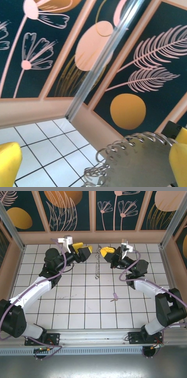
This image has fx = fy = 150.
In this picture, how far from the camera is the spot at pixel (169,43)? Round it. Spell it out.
sixty-six centimetres
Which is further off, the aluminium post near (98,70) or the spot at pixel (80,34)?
the aluminium post near (98,70)
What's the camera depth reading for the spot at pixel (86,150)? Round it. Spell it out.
seventy centimetres
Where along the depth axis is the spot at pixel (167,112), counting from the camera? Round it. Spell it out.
sixty-six centimetres
